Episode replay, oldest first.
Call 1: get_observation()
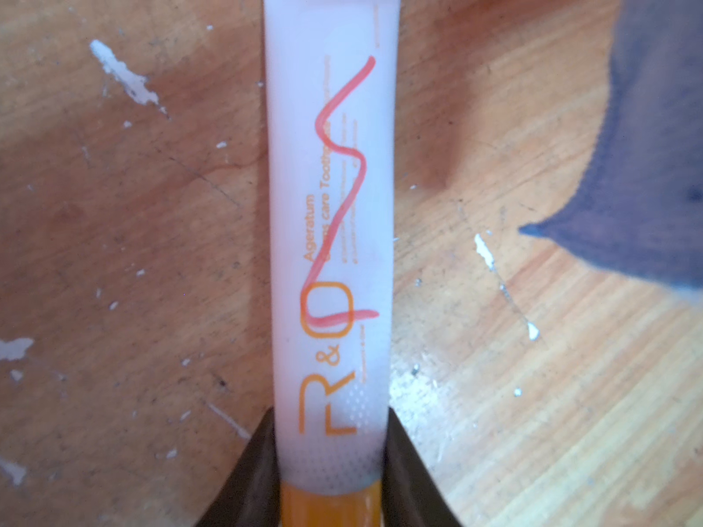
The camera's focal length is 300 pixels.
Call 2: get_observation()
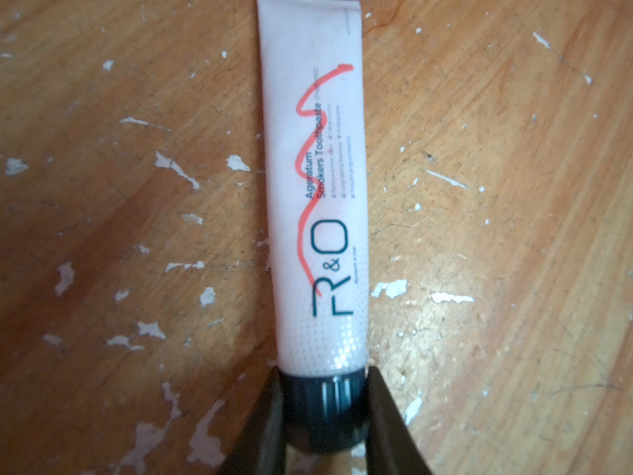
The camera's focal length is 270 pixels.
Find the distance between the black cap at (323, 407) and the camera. 80 millimeters from the camera.
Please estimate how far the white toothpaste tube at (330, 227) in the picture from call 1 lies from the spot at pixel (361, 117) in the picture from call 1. About 30 millimeters, straight-line.
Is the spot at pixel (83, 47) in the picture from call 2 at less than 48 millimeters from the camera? no
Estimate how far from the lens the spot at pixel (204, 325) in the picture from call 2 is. The camera is 100 millimeters from the spot at pixel (204, 325) in the picture from call 2.
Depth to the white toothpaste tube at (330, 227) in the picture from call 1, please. I'd estimate 75 millimeters.
